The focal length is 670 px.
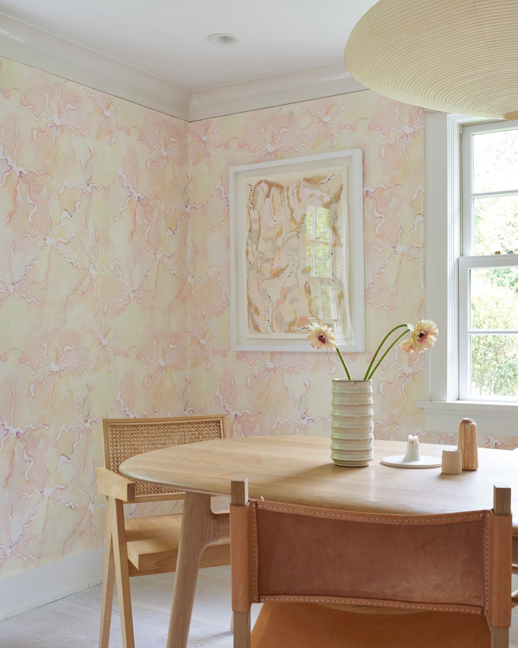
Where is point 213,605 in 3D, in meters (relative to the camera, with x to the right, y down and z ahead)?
(-0.20, 1.26, 3.00)

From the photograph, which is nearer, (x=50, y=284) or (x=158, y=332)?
(x=50, y=284)

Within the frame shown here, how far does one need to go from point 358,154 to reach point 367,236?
1.34ft

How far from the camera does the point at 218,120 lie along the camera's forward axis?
3.83 m

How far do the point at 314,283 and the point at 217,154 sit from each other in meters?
0.99

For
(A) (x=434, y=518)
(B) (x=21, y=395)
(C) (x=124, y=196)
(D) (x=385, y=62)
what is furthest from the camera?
(C) (x=124, y=196)

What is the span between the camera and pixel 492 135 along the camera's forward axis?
3188 mm

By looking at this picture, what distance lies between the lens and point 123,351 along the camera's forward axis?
11.4 ft

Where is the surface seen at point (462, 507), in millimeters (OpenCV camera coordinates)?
(466, 421, 1540)

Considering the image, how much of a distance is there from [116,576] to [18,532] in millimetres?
712

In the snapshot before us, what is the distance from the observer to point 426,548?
115 cm

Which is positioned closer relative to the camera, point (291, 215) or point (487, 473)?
point (487, 473)

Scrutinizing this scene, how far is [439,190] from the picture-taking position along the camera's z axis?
3172mm

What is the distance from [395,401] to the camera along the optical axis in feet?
10.7

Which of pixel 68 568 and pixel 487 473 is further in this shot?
pixel 68 568

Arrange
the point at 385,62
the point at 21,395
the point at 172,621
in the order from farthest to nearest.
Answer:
the point at 21,395 > the point at 172,621 > the point at 385,62

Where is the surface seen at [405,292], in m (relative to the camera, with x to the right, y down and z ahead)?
(0.71, -0.15, 3.26)

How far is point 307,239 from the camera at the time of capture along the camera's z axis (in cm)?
350

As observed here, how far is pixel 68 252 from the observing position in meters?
3.19

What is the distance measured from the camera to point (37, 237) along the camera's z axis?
303 cm

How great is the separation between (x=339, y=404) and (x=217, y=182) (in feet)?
6.98

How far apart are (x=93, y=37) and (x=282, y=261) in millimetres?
1410

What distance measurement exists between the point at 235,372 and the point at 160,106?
1.53 m
